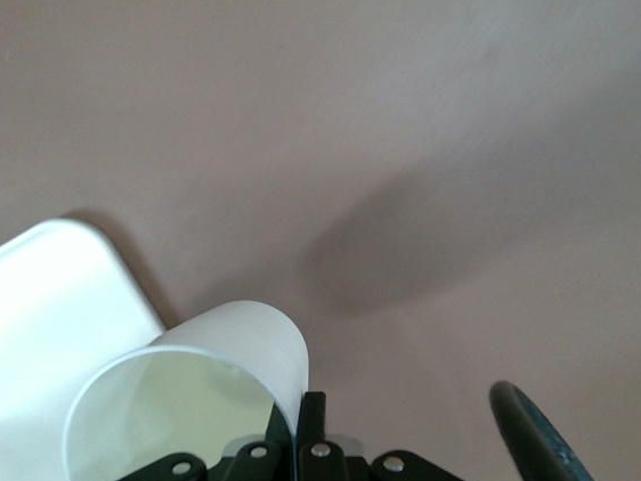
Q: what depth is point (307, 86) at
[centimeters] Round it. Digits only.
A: 26
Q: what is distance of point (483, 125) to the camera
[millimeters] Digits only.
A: 254
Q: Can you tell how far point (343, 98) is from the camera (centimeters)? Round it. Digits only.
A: 26
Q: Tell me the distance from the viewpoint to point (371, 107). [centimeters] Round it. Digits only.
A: 26
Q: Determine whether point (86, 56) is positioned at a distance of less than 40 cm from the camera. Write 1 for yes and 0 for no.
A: 1
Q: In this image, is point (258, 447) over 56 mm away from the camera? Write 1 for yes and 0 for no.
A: 1
